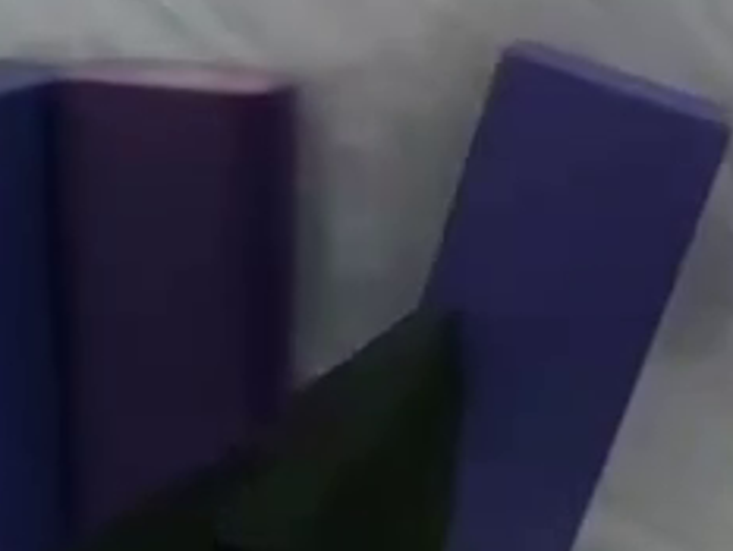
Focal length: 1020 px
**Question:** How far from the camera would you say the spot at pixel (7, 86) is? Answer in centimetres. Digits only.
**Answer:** 10.6

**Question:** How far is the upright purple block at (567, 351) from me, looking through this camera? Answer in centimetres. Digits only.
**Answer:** 10.4

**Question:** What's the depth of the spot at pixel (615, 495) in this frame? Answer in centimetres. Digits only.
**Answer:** 12.4

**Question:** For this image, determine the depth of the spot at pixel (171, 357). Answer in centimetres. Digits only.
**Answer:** 11.2

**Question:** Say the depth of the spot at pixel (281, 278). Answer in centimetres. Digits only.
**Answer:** 11.7

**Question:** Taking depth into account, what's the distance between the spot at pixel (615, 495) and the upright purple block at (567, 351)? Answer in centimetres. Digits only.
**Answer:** 3.0

